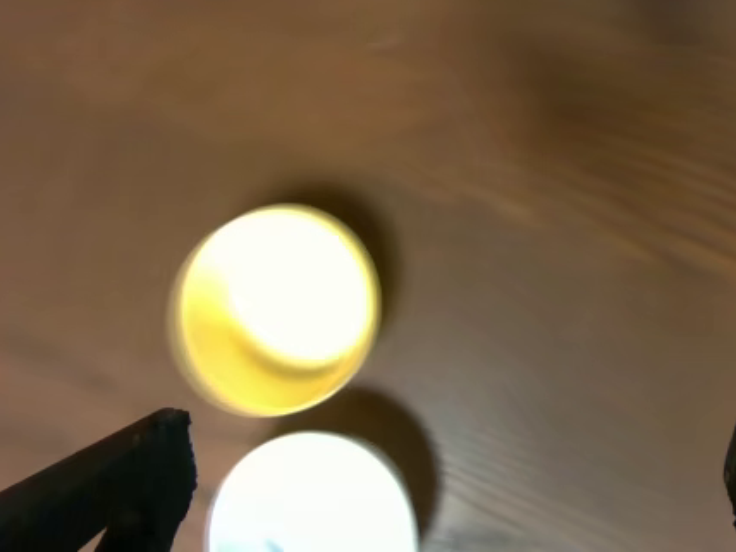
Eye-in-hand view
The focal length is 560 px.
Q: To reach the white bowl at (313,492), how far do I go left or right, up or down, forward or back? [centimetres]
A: 8.7 centimetres left, 22.5 centimetres down, 17.6 centimetres forward
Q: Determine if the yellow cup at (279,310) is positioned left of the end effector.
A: yes
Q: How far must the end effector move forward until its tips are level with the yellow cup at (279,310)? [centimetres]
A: 24.5 centimetres
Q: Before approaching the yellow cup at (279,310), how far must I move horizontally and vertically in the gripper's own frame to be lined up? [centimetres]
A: 11.5 centimetres left, 13.2 centimetres down
